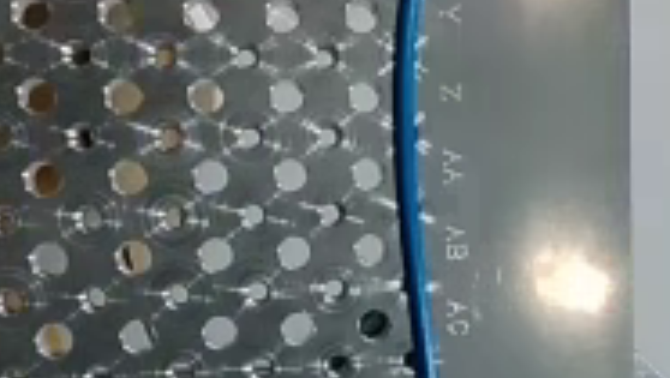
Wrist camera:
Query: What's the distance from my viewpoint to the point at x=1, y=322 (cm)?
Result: 27.7 cm
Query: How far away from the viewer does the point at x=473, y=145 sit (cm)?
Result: 28.8 cm
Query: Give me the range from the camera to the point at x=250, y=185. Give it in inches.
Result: 11.1 in
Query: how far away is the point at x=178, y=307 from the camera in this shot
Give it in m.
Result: 0.281 m
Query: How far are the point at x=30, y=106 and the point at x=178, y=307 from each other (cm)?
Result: 6.0 cm
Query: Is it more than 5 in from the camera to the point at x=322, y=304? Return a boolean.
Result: true
